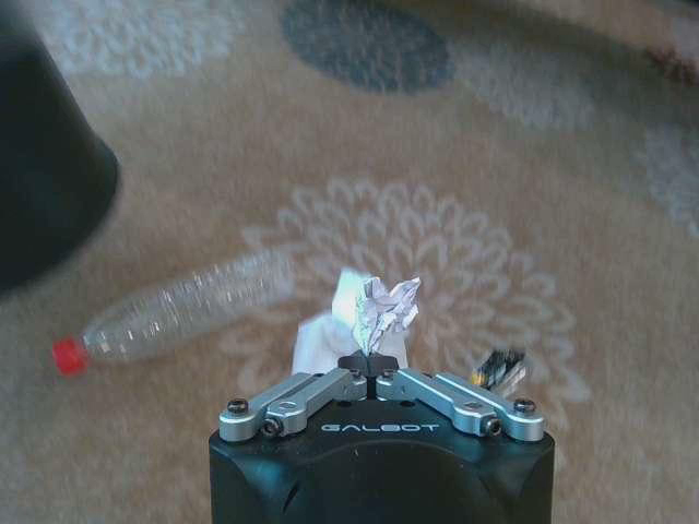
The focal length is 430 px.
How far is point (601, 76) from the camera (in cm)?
101.4
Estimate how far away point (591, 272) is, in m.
0.633
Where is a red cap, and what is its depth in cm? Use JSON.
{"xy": [69, 352], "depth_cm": 37.3}
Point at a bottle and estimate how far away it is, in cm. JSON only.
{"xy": [156, 319], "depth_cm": 40.8}
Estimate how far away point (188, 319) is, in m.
0.430
